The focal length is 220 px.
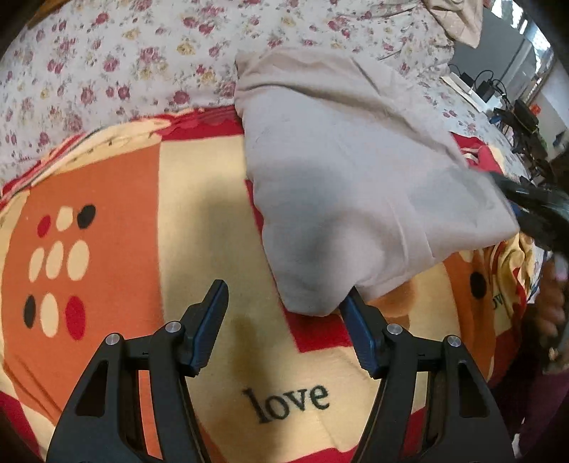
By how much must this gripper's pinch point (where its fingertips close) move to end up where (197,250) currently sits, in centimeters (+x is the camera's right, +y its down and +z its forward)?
(-6.4, -2.2, 2.7)

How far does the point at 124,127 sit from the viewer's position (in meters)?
0.23

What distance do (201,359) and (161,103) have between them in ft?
1.07

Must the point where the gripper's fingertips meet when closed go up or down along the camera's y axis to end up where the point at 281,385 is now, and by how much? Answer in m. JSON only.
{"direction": "down", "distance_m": 0.062}

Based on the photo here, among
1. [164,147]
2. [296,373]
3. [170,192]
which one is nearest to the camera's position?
[296,373]

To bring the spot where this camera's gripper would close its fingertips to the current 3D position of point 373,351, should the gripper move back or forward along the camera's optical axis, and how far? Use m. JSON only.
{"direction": "back", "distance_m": 0.064}

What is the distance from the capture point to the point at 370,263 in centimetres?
10.9

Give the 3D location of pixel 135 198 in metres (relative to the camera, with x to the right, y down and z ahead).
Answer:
(-0.140, -0.034, 0.175)

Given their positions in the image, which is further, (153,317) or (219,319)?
(153,317)

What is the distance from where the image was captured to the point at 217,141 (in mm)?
239

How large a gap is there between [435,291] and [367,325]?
0.14m

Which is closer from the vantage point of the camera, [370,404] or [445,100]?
[370,404]

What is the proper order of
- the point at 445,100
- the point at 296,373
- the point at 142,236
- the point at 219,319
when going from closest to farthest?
the point at 219,319 → the point at 296,373 → the point at 142,236 → the point at 445,100

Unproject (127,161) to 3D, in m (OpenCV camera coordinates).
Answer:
(-0.187, -0.087, 0.207)

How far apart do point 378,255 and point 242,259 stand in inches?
3.73

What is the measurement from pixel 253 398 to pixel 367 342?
0.09 meters

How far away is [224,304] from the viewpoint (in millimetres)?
105

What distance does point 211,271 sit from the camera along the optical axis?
0.493 ft

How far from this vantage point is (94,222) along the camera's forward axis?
0.498 ft

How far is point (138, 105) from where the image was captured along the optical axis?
9.01 inches

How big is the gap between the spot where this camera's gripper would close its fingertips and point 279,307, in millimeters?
21

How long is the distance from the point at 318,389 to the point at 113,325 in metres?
0.15

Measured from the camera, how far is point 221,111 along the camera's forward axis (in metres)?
0.28

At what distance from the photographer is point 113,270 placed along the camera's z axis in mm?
134

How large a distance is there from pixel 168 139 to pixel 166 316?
0.22m

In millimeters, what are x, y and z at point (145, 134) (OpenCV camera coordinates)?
(-191, -138, 241)
